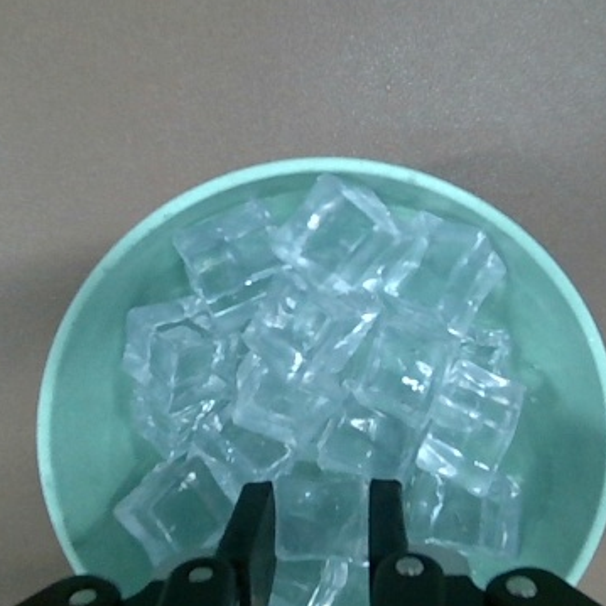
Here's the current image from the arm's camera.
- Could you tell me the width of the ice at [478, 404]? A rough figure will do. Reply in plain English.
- The span of the ice at [478, 404] from edge to edge is 1 in.
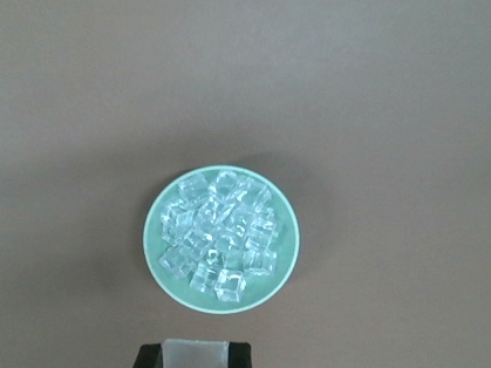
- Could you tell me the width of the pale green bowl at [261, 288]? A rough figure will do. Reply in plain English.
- The span of the pale green bowl at [261, 288] from edge to edge is 5 in.
